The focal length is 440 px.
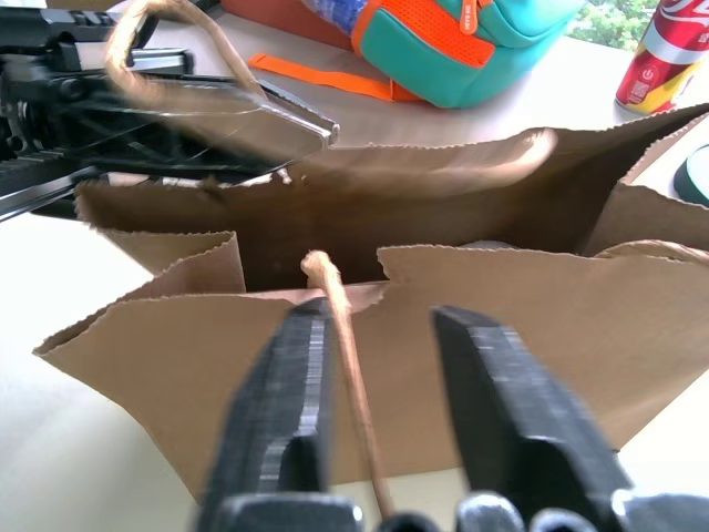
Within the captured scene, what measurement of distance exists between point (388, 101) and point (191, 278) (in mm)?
340

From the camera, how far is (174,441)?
14.6cm

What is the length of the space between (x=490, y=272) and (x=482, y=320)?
0.030 m

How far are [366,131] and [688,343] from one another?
293mm

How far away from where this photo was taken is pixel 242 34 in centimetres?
48.9

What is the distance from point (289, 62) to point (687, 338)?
0.432 m

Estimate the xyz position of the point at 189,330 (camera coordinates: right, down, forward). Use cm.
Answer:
(-4.0, 1.6, 11.0)

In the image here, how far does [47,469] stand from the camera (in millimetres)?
208

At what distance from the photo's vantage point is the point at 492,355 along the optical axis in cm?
7.2

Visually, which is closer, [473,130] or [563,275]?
[563,275]

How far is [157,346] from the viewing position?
0.112 m

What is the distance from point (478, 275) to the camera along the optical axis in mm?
109

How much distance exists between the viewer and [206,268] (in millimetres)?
121

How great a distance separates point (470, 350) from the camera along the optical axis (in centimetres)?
7.6

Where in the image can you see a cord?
(345, 331)

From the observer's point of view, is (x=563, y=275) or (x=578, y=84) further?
(x=578, y=84)

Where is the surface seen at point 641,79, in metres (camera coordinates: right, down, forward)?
(0.262, -0.170, 0.385)
